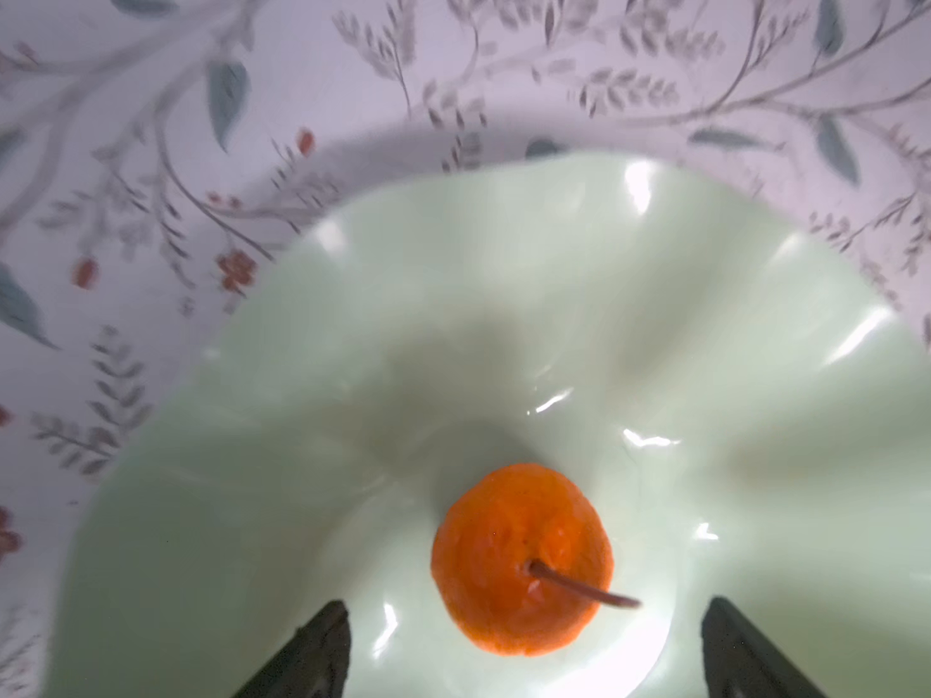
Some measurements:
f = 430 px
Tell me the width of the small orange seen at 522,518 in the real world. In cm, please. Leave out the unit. 4.6
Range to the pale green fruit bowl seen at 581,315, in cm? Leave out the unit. 13.1
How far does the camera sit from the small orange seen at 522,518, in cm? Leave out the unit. 11.5
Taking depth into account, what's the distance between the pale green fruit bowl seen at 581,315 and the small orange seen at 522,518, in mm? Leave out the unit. 58
